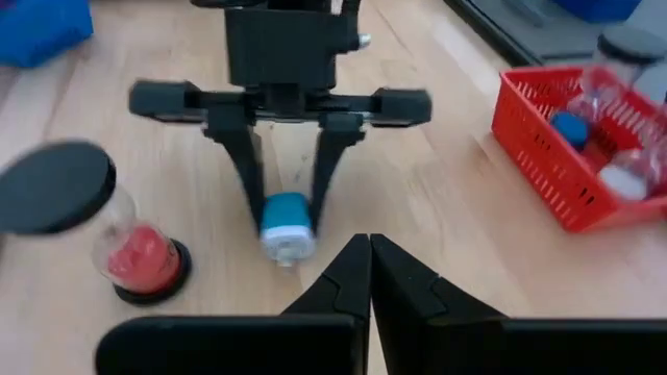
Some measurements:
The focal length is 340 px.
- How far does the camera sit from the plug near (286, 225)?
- 21 cm
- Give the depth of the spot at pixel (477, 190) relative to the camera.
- 28 cm
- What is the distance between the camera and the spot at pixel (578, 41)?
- 225 cm
